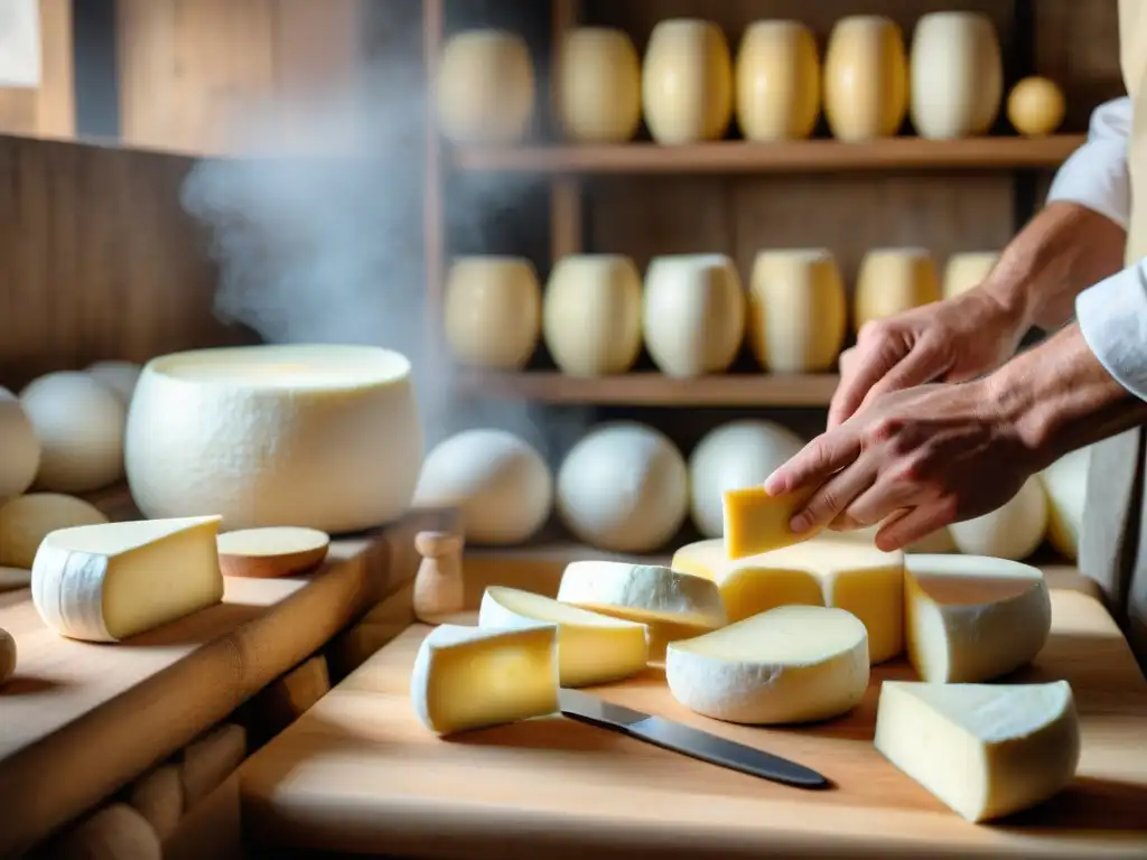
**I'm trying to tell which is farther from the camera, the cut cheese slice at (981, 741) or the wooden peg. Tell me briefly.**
Looks like the wooden peg.

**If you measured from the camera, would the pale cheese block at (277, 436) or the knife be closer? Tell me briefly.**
Closer: the knife

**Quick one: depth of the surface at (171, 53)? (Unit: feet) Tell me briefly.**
Close to 7.0 feet.

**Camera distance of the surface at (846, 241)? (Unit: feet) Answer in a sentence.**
The surface at (846, 241) sits about 6.9 feet away.

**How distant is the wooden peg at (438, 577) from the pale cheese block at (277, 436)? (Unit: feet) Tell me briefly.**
Straight line: 0.6 feet.

